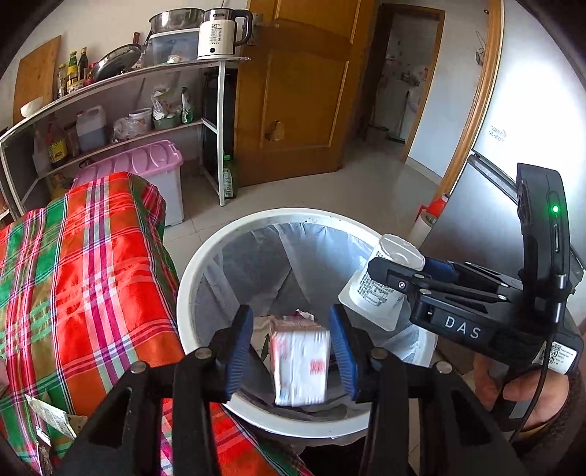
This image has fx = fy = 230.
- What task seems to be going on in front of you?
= Putting items in a bin
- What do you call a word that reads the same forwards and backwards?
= A palindrome
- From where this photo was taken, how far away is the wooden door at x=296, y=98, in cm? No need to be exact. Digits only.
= 100
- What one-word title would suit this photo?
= Cleanup
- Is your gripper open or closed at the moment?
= Open
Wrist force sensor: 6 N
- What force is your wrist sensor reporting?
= 6 N
